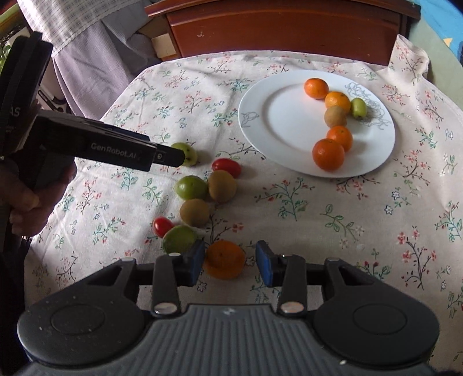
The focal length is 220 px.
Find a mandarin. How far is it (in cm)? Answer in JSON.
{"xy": [224, 259], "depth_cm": 16.1}
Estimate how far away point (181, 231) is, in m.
0.18
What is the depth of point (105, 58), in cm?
45.0
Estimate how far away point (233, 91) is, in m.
0.30
